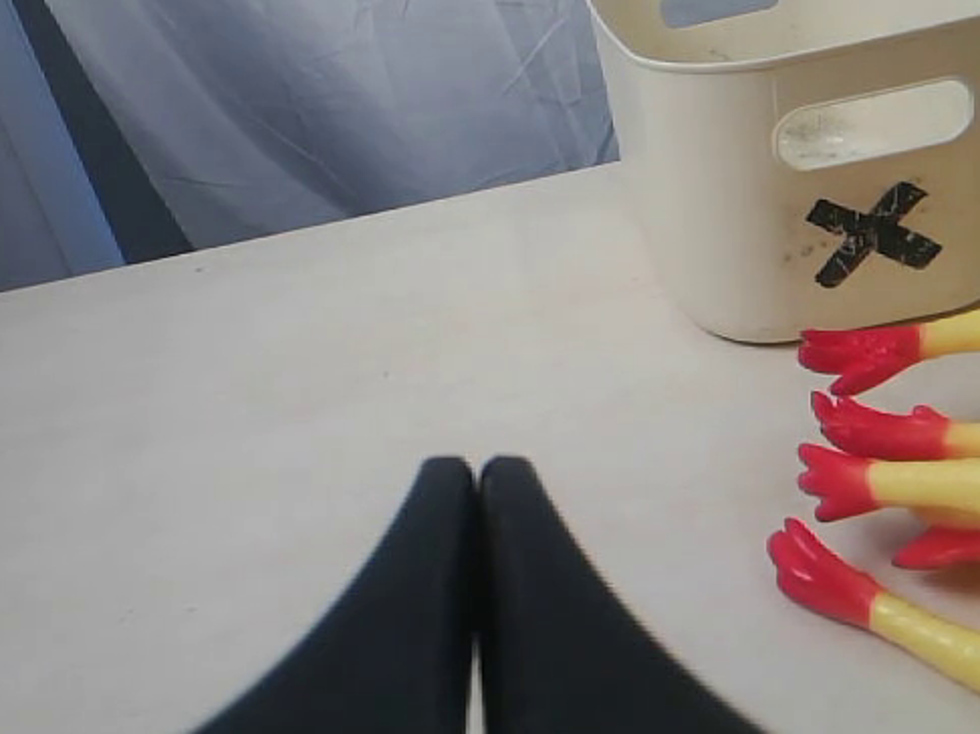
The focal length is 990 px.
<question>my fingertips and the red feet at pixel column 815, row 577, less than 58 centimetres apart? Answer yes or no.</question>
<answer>yes</answer>
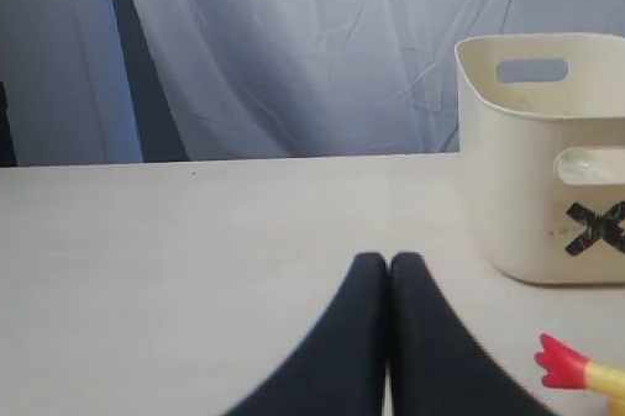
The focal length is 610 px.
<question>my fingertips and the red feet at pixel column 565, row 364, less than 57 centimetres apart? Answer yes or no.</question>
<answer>yes</answer>
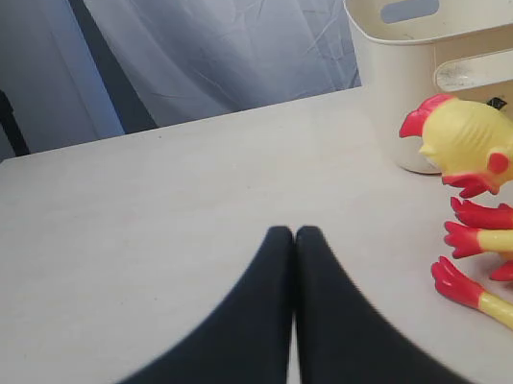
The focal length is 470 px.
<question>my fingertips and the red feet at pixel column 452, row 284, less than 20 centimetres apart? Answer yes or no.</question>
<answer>no</answer>
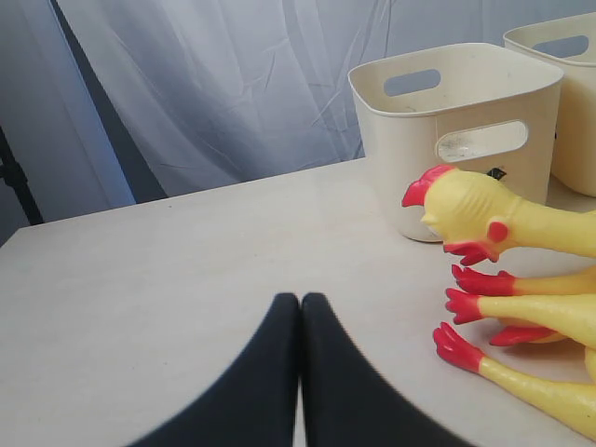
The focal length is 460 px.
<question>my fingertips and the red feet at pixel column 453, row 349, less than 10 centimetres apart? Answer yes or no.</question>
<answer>no</answer>
